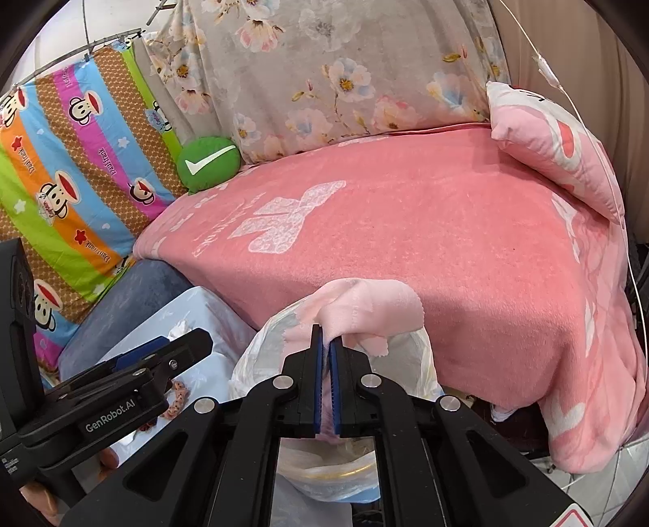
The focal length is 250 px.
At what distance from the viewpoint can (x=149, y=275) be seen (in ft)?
2.491

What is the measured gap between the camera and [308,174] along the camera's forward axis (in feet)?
2.324

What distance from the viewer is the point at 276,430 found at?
63mm

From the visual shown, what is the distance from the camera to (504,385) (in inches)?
10.70

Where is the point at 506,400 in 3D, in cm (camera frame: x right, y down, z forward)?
(28.5, 20.2, 28.3)

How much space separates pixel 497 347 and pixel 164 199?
139.7 centimetres

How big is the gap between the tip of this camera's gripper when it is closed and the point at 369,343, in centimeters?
2.4

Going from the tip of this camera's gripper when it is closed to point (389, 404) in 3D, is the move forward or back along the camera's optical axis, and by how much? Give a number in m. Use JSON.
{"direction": "back", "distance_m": 0.062}

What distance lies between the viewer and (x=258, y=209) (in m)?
0.636

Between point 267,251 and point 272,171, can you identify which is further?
point 272,171

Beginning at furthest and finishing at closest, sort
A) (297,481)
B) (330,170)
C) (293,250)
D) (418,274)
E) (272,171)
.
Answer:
(272,171) > (330,170) > (293,250) > (418,274) > (297,481)

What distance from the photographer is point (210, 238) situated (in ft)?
1.962

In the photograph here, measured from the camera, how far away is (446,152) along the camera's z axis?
521 millimetres

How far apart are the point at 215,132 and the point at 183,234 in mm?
736

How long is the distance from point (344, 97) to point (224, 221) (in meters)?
0.591

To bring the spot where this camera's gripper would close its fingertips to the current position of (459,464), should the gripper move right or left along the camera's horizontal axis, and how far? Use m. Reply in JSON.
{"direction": "right", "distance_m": 0.033}

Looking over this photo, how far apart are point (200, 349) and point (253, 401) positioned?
0.085 meters

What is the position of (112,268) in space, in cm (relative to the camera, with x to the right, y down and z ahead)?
(-100.0, -2.1, 85.6)

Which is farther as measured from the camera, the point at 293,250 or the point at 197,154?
the point at 197,154

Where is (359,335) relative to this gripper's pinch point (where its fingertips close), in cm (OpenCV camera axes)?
(1.7, -0.3, 0.1)

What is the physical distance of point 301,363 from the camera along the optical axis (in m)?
0.093

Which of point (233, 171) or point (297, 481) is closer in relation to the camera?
point (297, 481)

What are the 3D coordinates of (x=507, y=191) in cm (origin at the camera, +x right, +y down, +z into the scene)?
(32.0, -14.4, 34.2)

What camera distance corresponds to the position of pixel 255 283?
461 millimetres

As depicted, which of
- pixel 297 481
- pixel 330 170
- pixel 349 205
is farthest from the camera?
pixel 330 170

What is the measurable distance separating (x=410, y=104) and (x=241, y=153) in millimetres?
879

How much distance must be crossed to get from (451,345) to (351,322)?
0.241 metres
